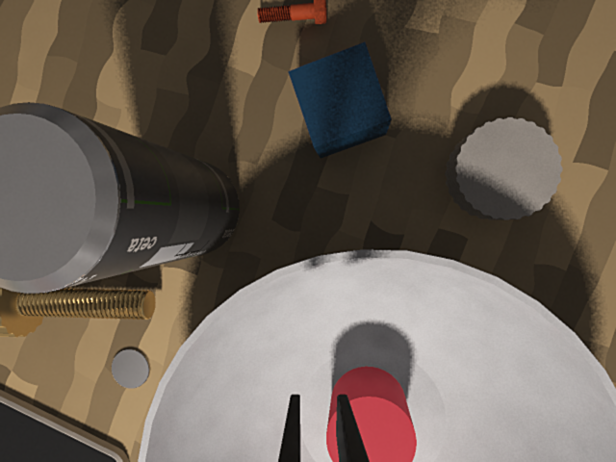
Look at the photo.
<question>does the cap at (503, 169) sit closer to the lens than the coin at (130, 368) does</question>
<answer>Yes.</answer>
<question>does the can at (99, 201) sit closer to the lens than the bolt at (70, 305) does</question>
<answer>Yes.</answer>
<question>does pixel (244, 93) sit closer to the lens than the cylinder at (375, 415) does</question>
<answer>No.</answer>
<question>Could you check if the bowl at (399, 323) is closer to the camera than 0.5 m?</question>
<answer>Yes.</answer>
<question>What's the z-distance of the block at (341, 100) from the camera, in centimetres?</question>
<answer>Approximately 20 cm.</answer>
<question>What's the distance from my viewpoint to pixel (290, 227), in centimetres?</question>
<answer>Approximately 25 cm.</answer>
